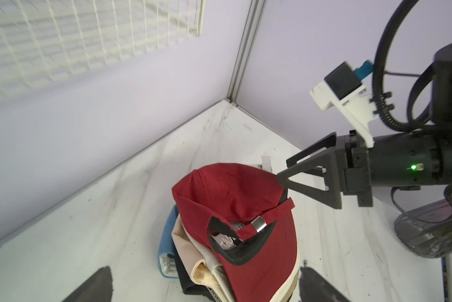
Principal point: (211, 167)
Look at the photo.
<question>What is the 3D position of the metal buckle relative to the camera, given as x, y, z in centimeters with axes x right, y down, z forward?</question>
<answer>[8.2, 8.6, 32.1]</answer>
